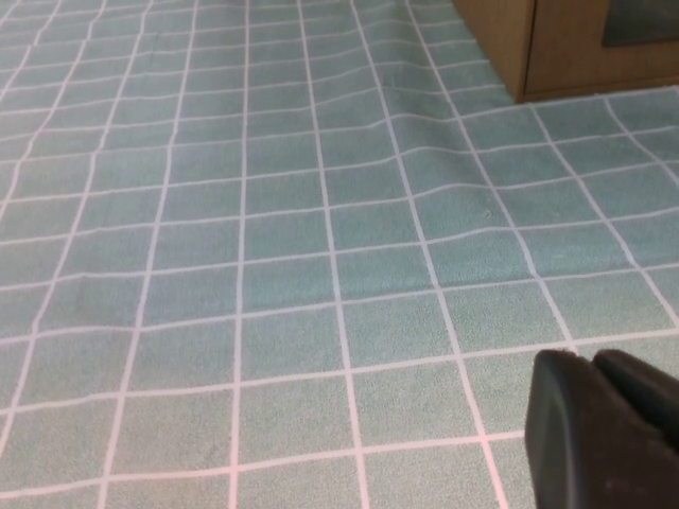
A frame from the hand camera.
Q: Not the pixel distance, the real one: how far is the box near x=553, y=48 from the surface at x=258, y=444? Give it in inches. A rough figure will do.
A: Roughly 12 inches
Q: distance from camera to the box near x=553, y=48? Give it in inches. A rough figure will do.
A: Roughly 16 inches
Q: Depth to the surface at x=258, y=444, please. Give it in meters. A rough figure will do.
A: Roughly 0.25 meters
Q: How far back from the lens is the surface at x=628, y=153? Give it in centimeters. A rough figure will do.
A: Roughly 37 centimeters
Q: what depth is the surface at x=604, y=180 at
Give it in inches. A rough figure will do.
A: Roughly 14 inches
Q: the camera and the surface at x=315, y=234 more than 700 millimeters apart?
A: No
